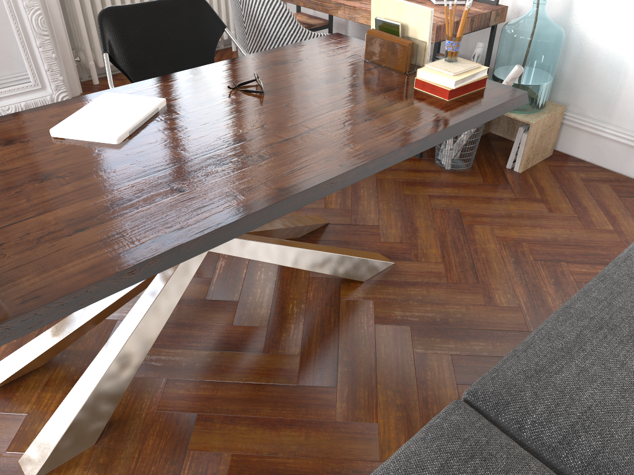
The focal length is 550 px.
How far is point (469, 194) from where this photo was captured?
285 centimetres

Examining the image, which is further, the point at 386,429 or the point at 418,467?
the point at 386,429

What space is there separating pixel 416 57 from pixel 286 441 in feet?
4.92

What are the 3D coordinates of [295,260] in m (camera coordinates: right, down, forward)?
(-0.08, 0.04, 2.10)

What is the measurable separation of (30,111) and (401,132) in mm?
1210

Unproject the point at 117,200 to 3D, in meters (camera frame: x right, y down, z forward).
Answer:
(-0.49, -0.12, 1.36)

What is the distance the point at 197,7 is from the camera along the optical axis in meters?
2.70

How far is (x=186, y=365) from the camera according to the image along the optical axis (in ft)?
6.28

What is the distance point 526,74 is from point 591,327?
1.74 metres

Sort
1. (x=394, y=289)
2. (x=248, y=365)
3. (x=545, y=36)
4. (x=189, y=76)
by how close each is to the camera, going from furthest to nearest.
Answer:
1. (x=545, y=36)
2. (x=394, y=289)
3. (x=189, y=76)
4. (x=248, y=365)

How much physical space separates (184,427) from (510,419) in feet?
3.19

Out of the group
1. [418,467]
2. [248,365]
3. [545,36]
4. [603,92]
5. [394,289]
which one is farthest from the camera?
[603,92]

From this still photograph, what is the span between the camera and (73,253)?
118cm

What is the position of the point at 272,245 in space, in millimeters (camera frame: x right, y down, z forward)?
(-167, -16, 2042)

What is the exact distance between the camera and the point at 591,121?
3069 millimetres

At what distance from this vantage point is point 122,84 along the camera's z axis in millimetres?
4102

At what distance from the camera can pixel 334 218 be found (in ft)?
8.75

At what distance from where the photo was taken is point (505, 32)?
2.82m

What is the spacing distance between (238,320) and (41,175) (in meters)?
0.90

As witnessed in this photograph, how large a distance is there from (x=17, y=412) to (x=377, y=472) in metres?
1.21

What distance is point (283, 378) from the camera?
1.87 metres

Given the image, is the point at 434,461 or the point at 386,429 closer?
the point at 434,461

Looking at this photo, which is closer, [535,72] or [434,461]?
[434,461]
